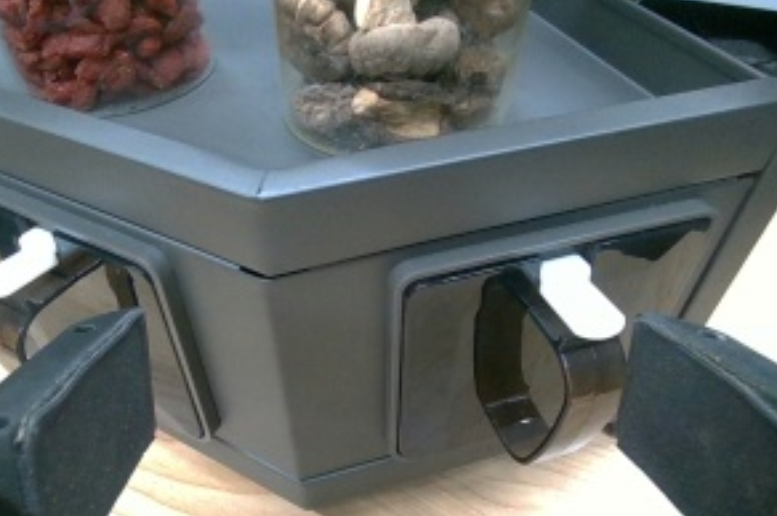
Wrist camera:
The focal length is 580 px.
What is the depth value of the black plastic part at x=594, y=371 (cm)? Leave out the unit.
13
